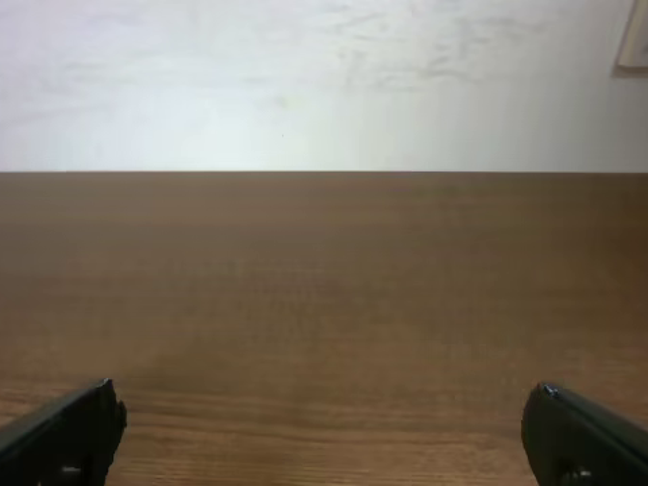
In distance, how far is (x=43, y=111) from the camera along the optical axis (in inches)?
23.27

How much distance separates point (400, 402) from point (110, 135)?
0.534 meters

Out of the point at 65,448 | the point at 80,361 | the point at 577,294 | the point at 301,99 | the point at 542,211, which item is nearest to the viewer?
the point at 65,448

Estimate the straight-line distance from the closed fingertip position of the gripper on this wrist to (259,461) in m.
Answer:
0.197

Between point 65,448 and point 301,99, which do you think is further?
point 301,99

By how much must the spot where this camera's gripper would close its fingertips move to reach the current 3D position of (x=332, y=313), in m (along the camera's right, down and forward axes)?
(0.008, 0.026, 0.278)

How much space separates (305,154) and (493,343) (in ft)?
1.235

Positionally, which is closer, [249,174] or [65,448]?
[65,448]

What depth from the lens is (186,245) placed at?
0.467 meters

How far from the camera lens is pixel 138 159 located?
625 mm

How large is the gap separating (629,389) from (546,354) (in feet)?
0.180

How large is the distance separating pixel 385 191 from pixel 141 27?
36.7 cm

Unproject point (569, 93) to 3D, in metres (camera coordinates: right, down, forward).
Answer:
(0.317, -0.193, 0.563)

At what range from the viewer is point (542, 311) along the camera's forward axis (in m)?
0.370

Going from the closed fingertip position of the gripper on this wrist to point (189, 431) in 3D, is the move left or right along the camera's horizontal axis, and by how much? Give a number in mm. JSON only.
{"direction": "left", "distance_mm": 85}

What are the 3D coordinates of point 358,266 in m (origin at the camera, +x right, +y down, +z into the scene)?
(0.034, 0.023, 0.430)

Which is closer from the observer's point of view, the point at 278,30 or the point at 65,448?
the point at 65,448

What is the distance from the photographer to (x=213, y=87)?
571 mm

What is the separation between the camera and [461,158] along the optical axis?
0.612 m

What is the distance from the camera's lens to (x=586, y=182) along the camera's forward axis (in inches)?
22.95

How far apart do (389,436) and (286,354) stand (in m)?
0.099

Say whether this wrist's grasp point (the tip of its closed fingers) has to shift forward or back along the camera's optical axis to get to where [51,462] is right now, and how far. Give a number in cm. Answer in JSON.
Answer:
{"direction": "back", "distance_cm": 2.3}

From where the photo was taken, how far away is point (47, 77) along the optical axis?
0.568m

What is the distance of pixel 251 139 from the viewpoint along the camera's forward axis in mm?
606

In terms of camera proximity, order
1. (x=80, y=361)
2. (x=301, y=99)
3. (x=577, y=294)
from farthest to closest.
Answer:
(x=301, y=99) → (x=577, y=294) → (x=80, y=361)

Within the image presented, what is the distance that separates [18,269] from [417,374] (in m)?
0.400

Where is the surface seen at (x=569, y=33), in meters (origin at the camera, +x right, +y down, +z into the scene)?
(0.297, -0.255, 0.527)
